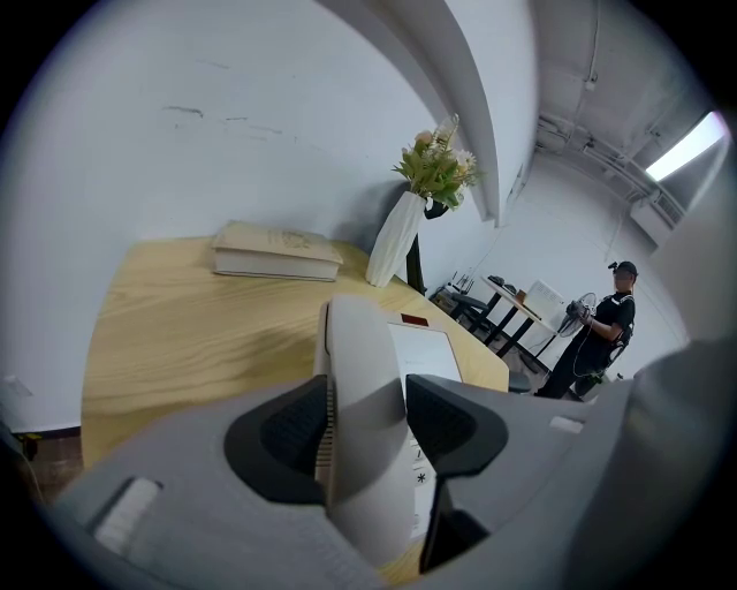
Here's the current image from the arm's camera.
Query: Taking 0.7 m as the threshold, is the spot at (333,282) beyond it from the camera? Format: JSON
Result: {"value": false}
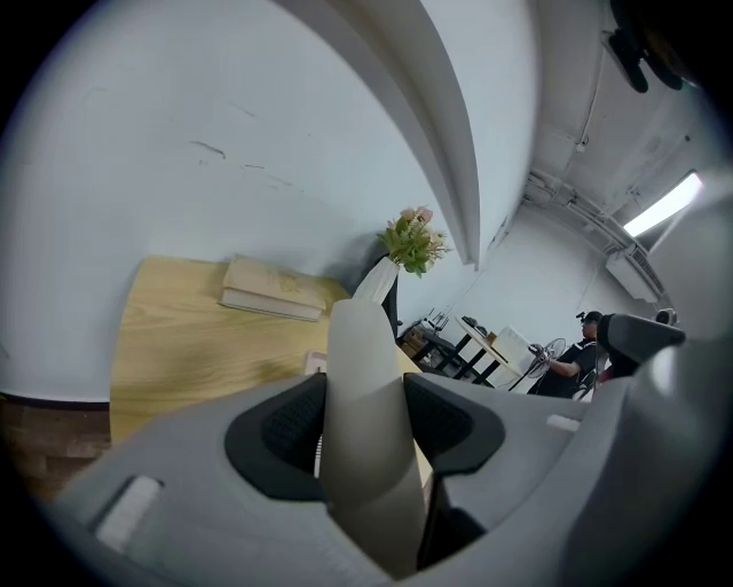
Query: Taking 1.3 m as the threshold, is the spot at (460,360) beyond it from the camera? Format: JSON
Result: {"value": true}
